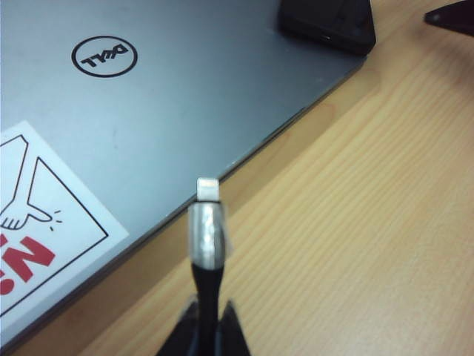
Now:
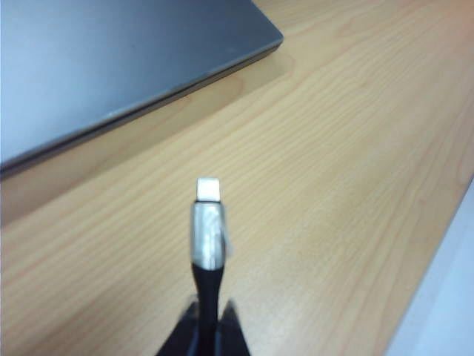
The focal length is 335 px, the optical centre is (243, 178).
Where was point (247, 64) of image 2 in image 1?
[335, 88]
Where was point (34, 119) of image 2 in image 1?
[174, 181]
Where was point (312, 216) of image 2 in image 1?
[434, 231]
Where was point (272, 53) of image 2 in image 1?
[356, 72]
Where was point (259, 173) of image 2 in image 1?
[369, 194]
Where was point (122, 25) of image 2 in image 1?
[223, 82]
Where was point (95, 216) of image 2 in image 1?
[232, 257]
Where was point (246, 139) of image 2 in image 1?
[349, 162]
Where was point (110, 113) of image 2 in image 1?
[230, 164]
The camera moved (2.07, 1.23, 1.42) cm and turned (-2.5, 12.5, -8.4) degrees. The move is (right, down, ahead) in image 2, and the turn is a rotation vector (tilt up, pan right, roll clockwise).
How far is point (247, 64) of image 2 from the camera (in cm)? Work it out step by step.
Match in image 1: (335, 88)
Lens distortion: small
With the camera's turn undone = (335, 88) rotated by (2.5, -12.5, 8.4) degrees = (273, 85)
Shift in x = 273 - 247 = 26 px
Pixels from centre = 273 - 243 = 30 px
Depth = (focal length · move right - pixels from centre · move ahead) / shift = (335 · 2.07 - 30 · 1.42) / 26 = (693.45 - 42.6) / 26 = 650.85 / 26 = 25.0 cm
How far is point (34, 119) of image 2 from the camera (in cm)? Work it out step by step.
Match in image 1: (174, 181)
Lens distortion: small
With the camera's turn undone = (174, 181) rotated by (2.5, -12.5, 8.4) degrees = (94, 150)
Shift in x = 94 - 34 = 60 px
Pixels from centre = 94 - 243 = -149 px
Depth = (focal length · move right - pixels from centre · move ahead) / shift = (335 · 2.07 - (-149) · 1.42) / 60 = (693.45 - (-211.58)) / 60 = 905.03 / 60 = 15.1 cm
